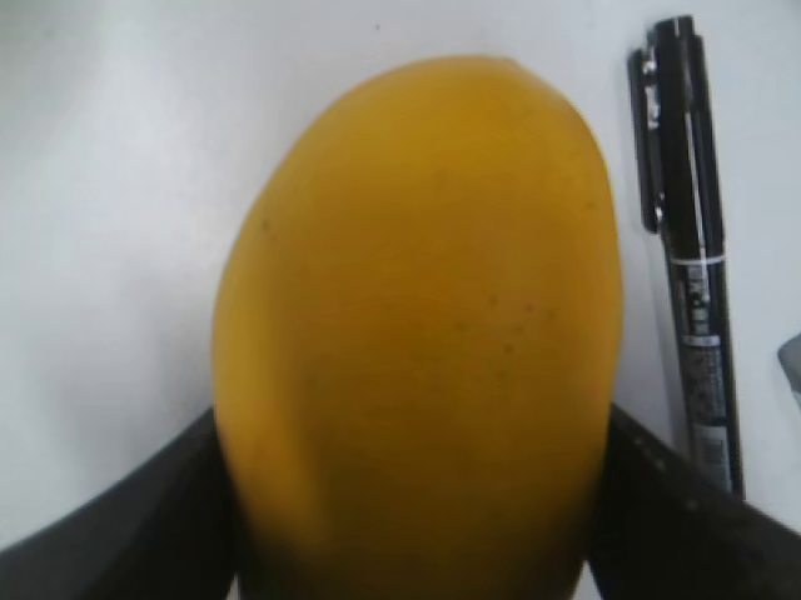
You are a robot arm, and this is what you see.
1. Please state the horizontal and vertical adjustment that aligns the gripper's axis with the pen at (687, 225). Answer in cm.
You'd move 5.6 cm right and 4.0 cm up.
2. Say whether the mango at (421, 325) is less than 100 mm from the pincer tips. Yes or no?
yes
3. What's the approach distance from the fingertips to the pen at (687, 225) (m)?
Roughly 0.024 m.
